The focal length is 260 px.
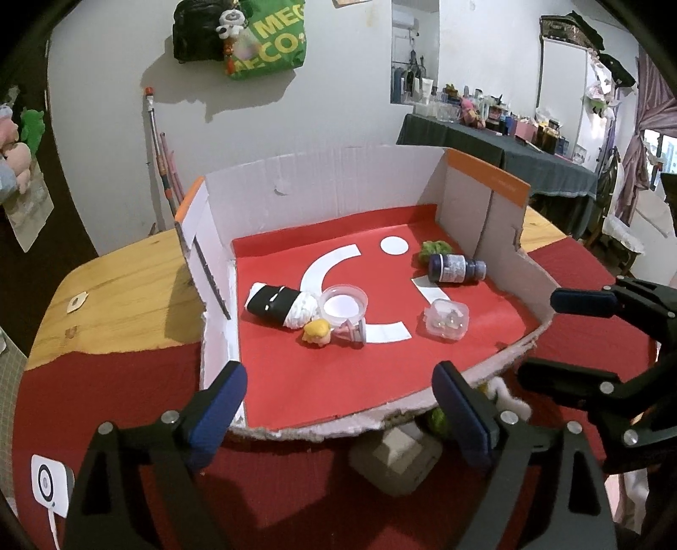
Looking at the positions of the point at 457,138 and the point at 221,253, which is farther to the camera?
the point at 457,138

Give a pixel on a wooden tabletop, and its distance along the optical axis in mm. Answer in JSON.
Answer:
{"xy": [126, 288], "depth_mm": 266}

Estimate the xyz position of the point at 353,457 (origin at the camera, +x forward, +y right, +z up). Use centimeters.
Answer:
(14.0, 0.9, -10.4)

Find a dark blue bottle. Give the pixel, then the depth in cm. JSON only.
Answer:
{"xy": [455, 269], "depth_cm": 23.5}

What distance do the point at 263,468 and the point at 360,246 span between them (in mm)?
242

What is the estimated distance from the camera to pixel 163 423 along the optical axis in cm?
6.1

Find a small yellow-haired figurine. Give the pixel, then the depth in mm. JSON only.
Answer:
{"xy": [316, 332], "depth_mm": 196}

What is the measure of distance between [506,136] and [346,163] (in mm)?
1253

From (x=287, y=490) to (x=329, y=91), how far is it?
1280mm

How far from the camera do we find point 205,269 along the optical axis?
0.626ft

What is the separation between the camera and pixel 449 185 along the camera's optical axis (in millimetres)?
277

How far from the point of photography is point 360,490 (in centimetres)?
12.5

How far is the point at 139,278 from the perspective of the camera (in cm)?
27.8

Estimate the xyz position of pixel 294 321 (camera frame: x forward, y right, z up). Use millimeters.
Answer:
(203, -35, -23)

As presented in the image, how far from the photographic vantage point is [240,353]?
0.20 m

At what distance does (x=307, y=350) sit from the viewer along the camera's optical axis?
0.20 metres

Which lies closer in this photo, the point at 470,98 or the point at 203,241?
the point at 203,241

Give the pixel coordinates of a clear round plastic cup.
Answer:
(342, 305)

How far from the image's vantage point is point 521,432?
5.6 cm

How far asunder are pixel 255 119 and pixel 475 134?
3.009 feet
